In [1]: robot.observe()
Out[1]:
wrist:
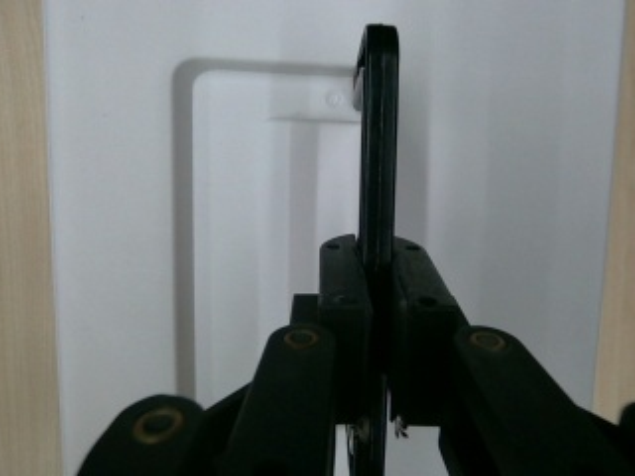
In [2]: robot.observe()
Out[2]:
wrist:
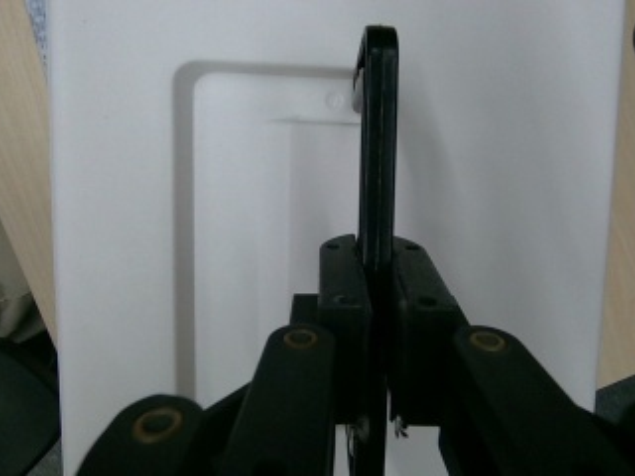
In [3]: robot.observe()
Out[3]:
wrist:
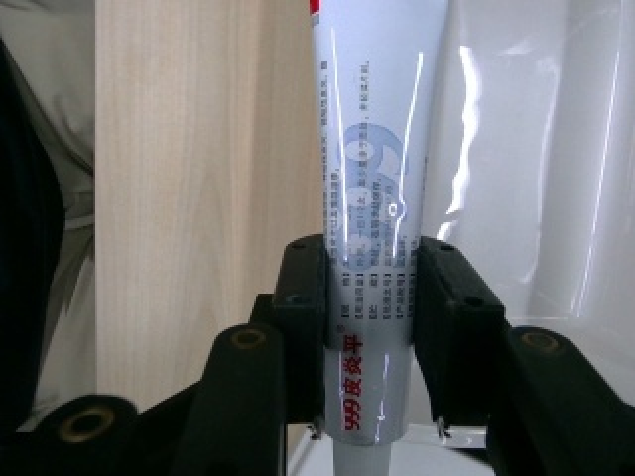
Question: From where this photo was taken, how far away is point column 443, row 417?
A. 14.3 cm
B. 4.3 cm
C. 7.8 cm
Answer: C

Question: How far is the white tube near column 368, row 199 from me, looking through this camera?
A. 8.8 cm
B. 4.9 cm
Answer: A

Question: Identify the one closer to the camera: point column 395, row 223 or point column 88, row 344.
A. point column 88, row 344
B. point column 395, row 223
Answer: B

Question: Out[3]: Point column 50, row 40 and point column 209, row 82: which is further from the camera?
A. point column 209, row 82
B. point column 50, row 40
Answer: B

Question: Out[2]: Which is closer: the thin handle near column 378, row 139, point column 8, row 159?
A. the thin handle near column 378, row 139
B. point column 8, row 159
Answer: A

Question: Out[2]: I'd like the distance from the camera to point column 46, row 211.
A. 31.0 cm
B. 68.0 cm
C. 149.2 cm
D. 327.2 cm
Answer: A

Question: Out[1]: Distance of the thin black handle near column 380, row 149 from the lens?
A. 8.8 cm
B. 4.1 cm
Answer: A

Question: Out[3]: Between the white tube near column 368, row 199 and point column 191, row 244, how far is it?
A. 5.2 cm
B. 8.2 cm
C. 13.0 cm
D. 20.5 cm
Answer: D

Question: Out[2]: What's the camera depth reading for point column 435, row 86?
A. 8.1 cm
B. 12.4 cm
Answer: B

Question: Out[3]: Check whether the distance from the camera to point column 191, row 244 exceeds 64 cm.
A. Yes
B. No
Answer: B

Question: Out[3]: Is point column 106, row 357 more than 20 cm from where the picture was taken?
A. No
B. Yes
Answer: B

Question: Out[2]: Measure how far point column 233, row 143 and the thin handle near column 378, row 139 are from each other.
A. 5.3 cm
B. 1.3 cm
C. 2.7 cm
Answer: A

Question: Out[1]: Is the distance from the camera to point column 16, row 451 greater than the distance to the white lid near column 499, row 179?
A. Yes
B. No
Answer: A

